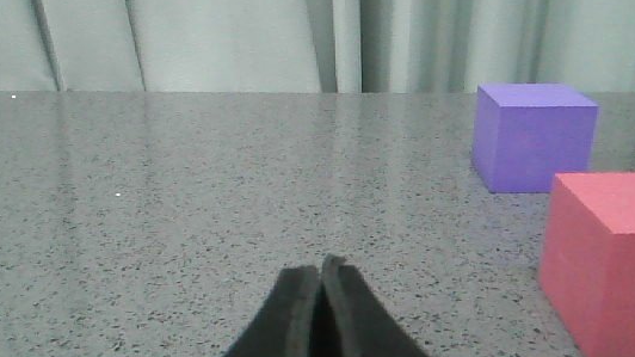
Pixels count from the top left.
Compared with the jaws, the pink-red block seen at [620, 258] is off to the right.
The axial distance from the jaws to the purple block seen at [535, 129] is 261 mm.
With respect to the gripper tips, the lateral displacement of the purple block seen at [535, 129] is 142 mm to the right.
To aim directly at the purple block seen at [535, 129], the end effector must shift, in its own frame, down.
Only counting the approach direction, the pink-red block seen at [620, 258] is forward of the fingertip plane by 96 mm.
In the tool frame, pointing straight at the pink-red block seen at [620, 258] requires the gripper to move down.
